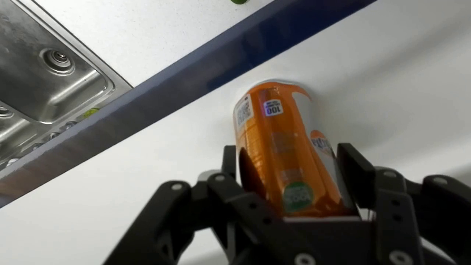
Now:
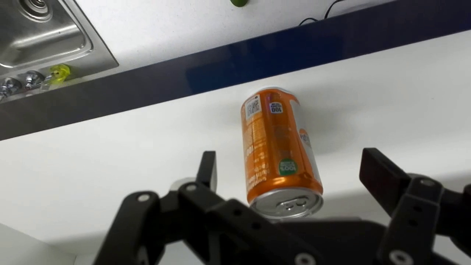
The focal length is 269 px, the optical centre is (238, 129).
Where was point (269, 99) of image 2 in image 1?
[263, 98]
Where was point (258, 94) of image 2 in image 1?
[248, 94]
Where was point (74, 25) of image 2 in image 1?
[94, 70]
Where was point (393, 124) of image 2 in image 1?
[458, 87]
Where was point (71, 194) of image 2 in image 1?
[92, 248]
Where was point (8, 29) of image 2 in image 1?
[42, 89]
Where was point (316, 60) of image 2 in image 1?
[315, 28]
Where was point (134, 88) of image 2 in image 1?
[113, 122]
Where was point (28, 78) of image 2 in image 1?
[67, 128]
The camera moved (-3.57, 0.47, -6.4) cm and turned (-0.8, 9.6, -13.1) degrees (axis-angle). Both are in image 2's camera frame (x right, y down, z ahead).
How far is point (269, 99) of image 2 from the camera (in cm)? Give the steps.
Same point in image 1: (263, 98)
Lens distortion: small
With the camera's turn undone = (263, 98) rotated by (0.8, -9.6, 13.1) degrees = (225, 96)
Parallax in x = 225 - 269 = -44 px
Pixels from centre = 225 - 238 = -13 px
Depth = (focal length × move right - pixels from centre × move ahead) / parallax = (269 × (-3.57) - (-13) × (-6.4)) / (-44) = (-960.33 - 83.2) / (-44) = -1043.53 / (-44) = 23.7 cm
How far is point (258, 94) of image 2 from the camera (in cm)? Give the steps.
Same point in image 1: (248, 94)
Lens distortion: small
With the camera's turn undone = (248, 94) rotated by (0.8, -9.6, 13.1) degrees = (211, 88)
Parallax in x = 211 - 258 = -47 px
Pixels from centre = 211 - 238 = -27 px
Depth = (focal length × move right - pixels from centre × move ahead) / parallax = (269 × (-3.57) - (-27) × (-6.4)) / (-47) = (-960.33 - 172.8) / (-47) = -1133.13 / (-47) = 24.1 cm
